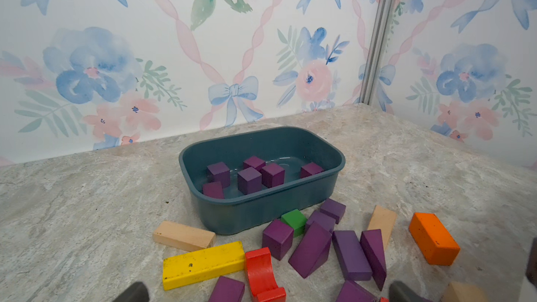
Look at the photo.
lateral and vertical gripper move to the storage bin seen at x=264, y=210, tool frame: left by 1 centimeter / down by 13 centimeters
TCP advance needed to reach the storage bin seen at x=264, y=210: 20 centimeters
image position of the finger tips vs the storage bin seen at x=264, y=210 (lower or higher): lower
